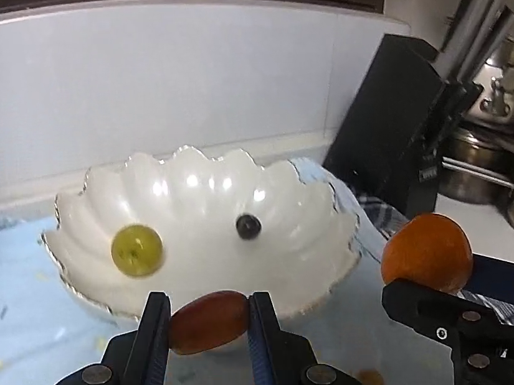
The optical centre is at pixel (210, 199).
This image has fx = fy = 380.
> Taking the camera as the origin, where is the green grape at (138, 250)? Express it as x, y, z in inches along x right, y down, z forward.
(-2.4, 1.6, 13.2)
